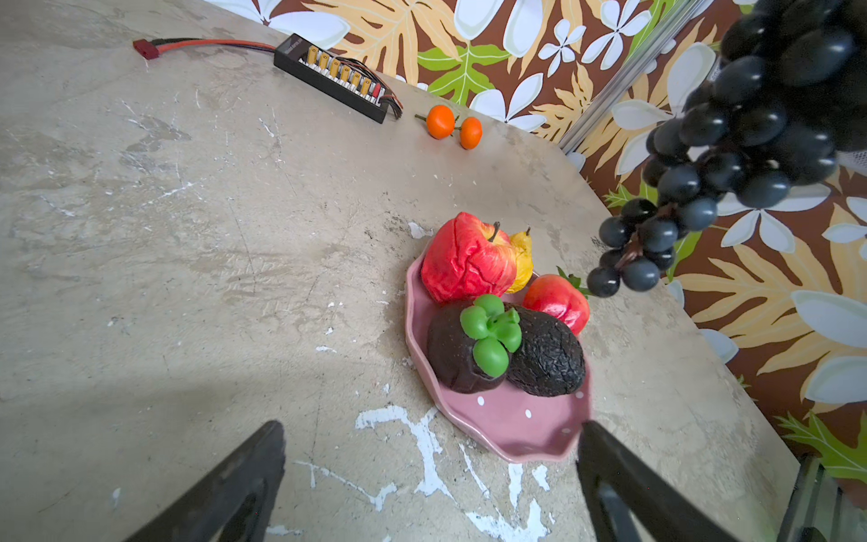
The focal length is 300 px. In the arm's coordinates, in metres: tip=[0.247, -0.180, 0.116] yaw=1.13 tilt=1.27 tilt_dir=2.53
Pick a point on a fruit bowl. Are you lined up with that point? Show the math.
Fruit bowl: pixel (511, 432)
Where the gripper would land, going straight down: (336, 496)
Gap right in the picture ~ 0.120 m
Gap up in the picture ~ 0.044 m
Picture right, in the arm's axes = (cos(yaw), sin(yaw)) = (cos(1.13), sin(1.13)) = (0.427, 0.904)
Picture up, in the arm's axes = (-sin(yaw), cos(yaw)) = (-0.904, 0.427)
Move = gap right * picture right + gap up * picture up = 0.120 * (0.427, 0.904) + 0.044 * (-0.904, 0.427) = (0.011, 0.127) m
New position = tip + move = (0.247, -0.180) + (0.011, 0.127) = (0.258, -0.053) m
Length of the move = sqrt(0.011**2 + 0.127**2) = 0.127 m
Lined up (within 0.02 m)? 0.127 >= 0.02, so no
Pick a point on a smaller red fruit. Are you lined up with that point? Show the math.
Smaller red fruit: pixel (557, 299)
Where the gripper would land, going straight down: (336, 496)
Gap right in the picture ~ 0.155 m
Gap up in the picture ~ 0.142 m
Picture right, in the arm's axes = (cos(yaw), sin(yaw)) = (cos(1.13), sin(1.13)) = (0.427, 0.904)
Picture up, in the arm's axes = (-sin(yaw), cos(yaw)) = (-0.904, 0.427)
Move = gap right * picture right + gap up * picture up = 0.155 * (0.427, 0.904) + 0.142 * (-0.904, 0.427) = (-0.062, 0.201) m
New position = tip + move = (0.247, -0.180) + (-0.062, 0.201) = (0.185, 0.021) m
Length of the move = sqrt((-0.062)**2 + 0.201**2) = 0.210 m
Lined up (within 0.02 m)? 0.210 >= 0.02, so no
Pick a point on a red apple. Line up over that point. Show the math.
Red apple: pixel (463, 257)
Where the gripper would land, going straight down: (336, 496)
Gap right in the picture ~ 0.045 m
Gap up in the picture ~ 0.129 m
Picture right, in the arm's axes = (cos(yaw), sin(yaw)) = (cos(1.13), sin(1.13)) = (0.427, 0.904)
Picture up, in the arm's axes = (-sin(yaw), cos(yaw)) = (-0.904, 0.427)
Move = gap right * picture right + gap up * picture up = 0.045 * (0.427, 0.904) + 0.129 * (-0.904, 0.427) = (-0.097, 0.096) m
New position = tip + move = (0.247, -0.180) + (-0.097, 0.096) = (0.150, -0.084) m
Length of the move = sqrt((-0.097)**2 + 0.096**2) = 0.136 m
Lined up before moving (within 0.02 m)? 0.136 >= 0.02, so no
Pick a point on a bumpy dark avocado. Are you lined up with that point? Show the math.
Bumpy dark avocado: pixel (548, 351)
Where the gripper would land, going straight down: (336, 496)
Gap right in the picture ~ 0.119 m
Gap up in the picture ~ 0.081 m
Picture right, in the arm's axes = (cos(yaw), sin(yaw)) = (cos(1.13), sin(1.13)) = (0.427, 0.904)
Picture up, in the arm's axes = (-sin(yaw), cos(yaw)) = (-0.904, 0.427)
Move = gap right * picture right + gap up * picture up = 0.119 * (0.427, 0.904) + 0.081 * (-0.904, 0.427) = (-0.022, 0.142) m
New position = tip + move = (0.247, -0.180) + (-0.022, 0.142) = (0.225, -0.038) m
Length of the move = sqrt((-0.022)**2 + 0.142**2) = 0.144 m
Lined up (within 0.02 m)? 0.144 >= 0.02, so no
